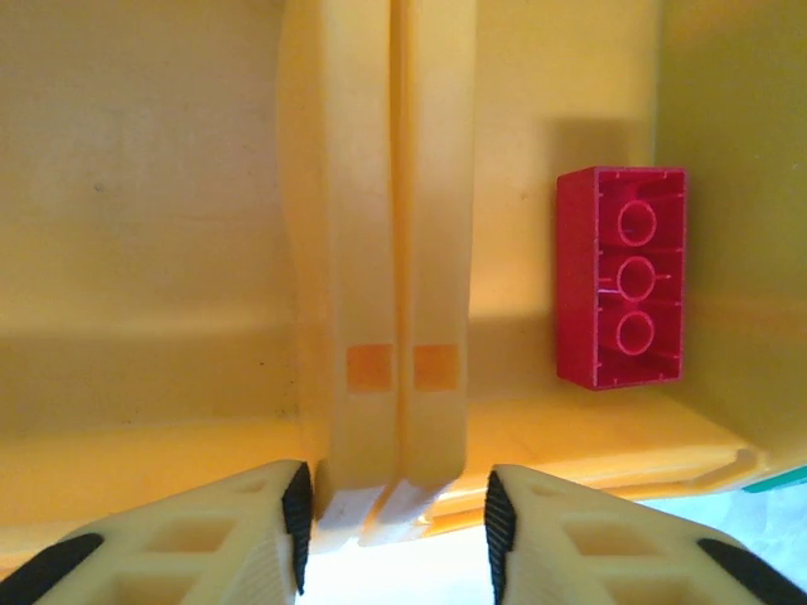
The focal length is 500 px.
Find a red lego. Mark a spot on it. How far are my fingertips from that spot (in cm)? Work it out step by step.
Where the fingertips would meet: at (399, 487), depth: about 9.4 cm
Red lego: at (634, 293), depth: about 14.9 cm
Forward = object depth - fingertip depth = 14.9 - 9.4 = 5.5 cm
Right of the fingertips: about 7.2 cm
Down from the fingertips: about -3.8 cm
Total distance = sqrt(forward^2 + right^2 + down^2) = sqrt(5.5^2 + 7.2^2 + (-3.8)^2) = 9.8 cm
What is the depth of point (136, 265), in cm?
13.3
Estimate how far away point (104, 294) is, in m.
0.131
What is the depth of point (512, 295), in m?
0.158
